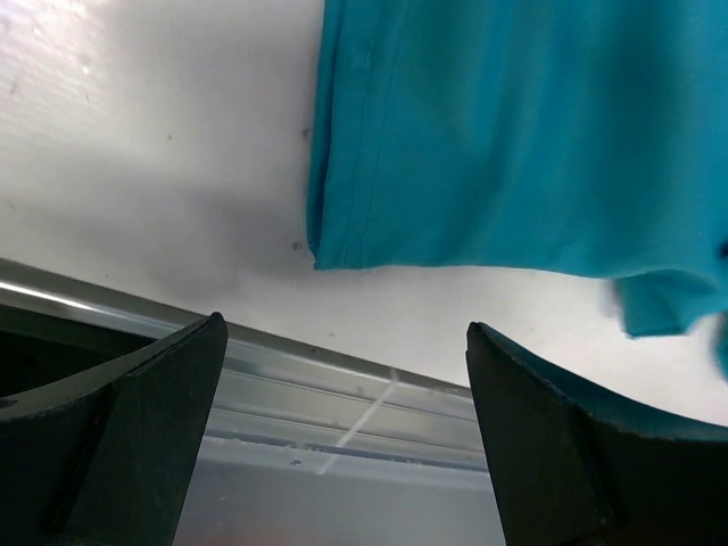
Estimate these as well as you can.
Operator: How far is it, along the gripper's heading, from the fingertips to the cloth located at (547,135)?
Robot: The cloth located at (547,135): 4.9 centimeters.
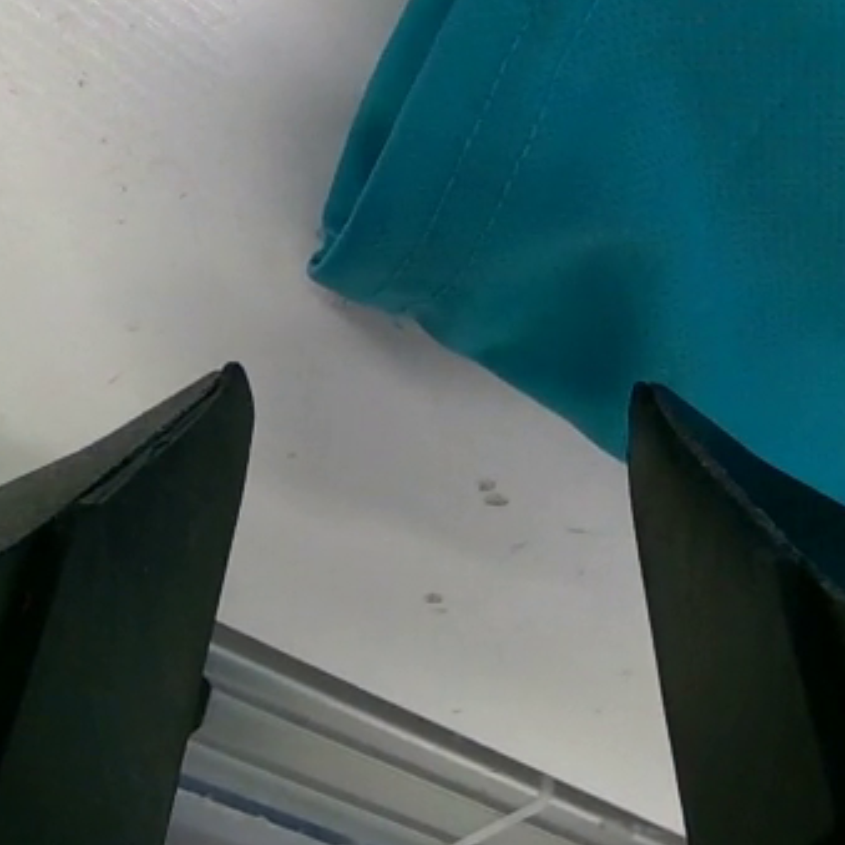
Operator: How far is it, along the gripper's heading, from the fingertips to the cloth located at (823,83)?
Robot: The cloth located at (823,83): 3.2 centimeters.
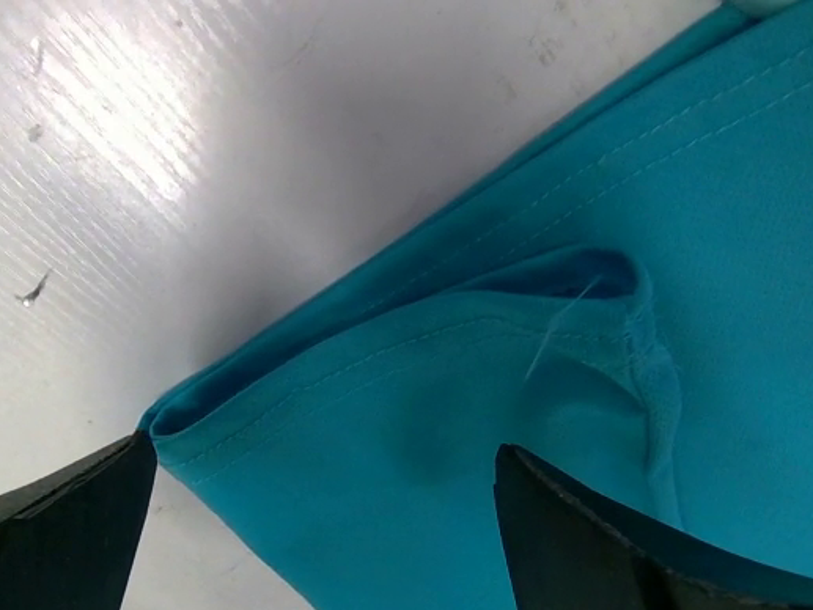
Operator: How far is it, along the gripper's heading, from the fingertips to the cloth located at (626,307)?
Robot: The cloth located at (626,307): 2.4 centimeters.
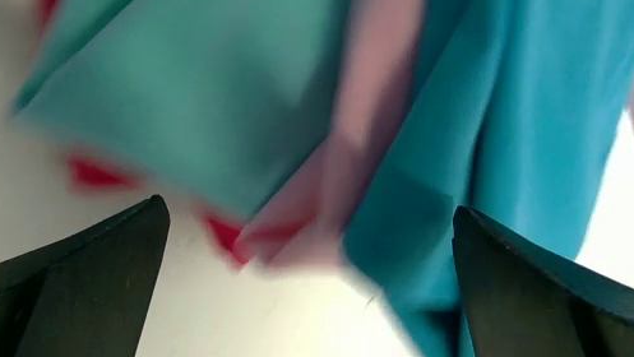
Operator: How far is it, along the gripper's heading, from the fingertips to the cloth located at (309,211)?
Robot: The cloth located at (309,211): 1.5 centimeters.
